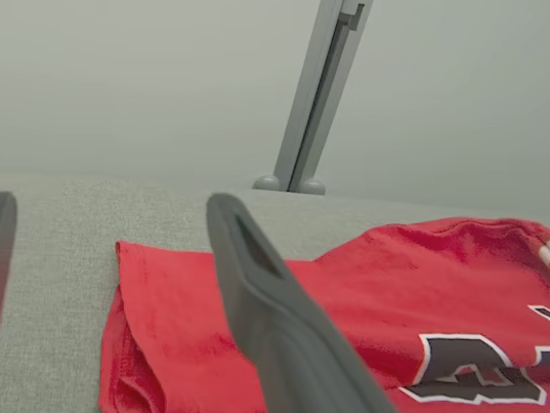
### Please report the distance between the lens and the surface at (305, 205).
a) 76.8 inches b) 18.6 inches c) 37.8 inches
b)

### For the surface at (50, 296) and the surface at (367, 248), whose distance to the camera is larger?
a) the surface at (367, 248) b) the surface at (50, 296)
a)

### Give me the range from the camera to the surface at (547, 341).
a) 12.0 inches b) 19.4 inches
a)

